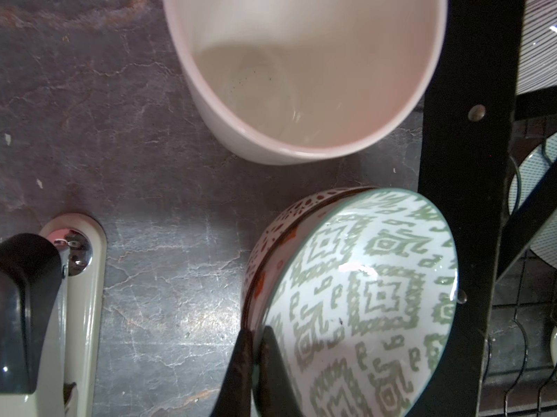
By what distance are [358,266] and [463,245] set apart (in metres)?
0.057

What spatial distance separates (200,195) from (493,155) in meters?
0.165

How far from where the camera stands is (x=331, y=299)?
0.158m

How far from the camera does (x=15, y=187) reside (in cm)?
12.8

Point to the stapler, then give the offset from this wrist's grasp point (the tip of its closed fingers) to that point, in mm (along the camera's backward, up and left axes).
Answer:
[14,307], offset (7, 12, 99)

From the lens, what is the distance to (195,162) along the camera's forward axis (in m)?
0.155

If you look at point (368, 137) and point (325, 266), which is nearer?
point (368, 137)

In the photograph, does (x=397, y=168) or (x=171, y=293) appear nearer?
(x=171, y=293)

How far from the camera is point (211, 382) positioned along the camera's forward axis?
17.4 centimetres

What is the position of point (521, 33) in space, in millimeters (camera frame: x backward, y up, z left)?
(-121, 76, -112)

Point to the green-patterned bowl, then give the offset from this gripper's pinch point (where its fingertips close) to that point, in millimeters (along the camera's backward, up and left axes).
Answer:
(368, 300), offset (-64, -5, -67)

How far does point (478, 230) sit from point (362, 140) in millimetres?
107

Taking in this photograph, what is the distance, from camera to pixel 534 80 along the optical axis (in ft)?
0.533

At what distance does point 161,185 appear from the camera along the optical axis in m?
0.151

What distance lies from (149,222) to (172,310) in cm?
6.2

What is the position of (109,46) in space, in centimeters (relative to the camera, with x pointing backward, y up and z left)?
(-13.5, 9.4, 10.5)

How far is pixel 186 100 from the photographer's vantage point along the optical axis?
150mm

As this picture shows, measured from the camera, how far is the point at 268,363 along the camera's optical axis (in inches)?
2.91

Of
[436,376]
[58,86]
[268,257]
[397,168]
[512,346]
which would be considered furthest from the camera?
[512,346]
